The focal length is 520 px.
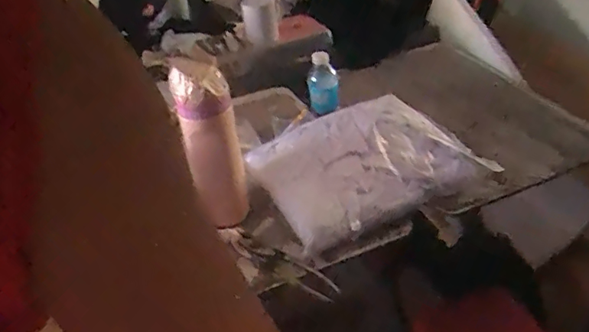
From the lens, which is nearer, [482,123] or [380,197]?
[380,197]

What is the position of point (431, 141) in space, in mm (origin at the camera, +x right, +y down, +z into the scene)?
(231, -42, 869)

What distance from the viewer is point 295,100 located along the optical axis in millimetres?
1123

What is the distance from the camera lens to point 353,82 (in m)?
1.62

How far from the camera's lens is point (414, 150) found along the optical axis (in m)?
0.85

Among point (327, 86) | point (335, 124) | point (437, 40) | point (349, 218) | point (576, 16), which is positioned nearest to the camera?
point (349, 218)

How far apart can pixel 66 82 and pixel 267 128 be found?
77.6cm

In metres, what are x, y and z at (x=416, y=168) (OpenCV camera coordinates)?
(0.196, 0.004, 0.830)

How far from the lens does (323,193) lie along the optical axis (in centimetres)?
81.6

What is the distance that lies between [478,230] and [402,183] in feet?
2.15

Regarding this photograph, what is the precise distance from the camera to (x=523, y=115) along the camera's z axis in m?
1.14

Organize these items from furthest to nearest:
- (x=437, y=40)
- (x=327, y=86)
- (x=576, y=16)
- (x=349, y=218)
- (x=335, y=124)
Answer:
(x=437, y=40)
(x=576, y=16)
(x=327, y=86)
(x=335, y=124)
(x=349, y=218)

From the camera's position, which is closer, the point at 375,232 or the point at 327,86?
the point at 375,232

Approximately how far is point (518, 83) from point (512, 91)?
1.18 inches

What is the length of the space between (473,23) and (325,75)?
1.440ft

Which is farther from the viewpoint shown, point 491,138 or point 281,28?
point 281,28

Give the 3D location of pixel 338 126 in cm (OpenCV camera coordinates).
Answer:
(7.7, -6.9, 90.9)

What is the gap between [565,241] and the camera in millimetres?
1240

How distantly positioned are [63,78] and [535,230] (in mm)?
1270

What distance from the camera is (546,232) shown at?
1.27 metres

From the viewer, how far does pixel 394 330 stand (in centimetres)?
148.9

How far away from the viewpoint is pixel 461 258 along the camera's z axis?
1.40 m

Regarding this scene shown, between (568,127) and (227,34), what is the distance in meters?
0.81
